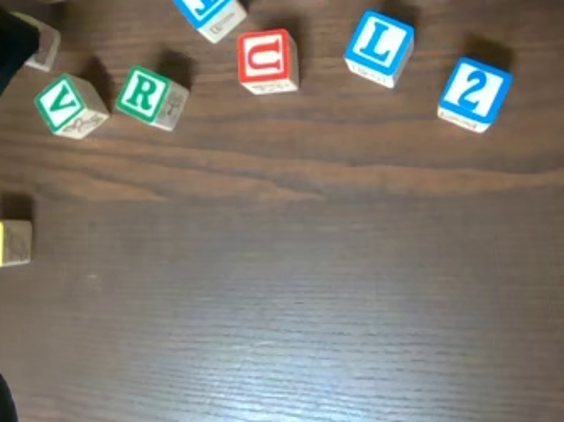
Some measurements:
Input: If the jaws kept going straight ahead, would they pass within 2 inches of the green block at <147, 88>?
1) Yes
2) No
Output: 2)
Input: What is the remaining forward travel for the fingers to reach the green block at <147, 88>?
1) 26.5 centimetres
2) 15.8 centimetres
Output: 1)
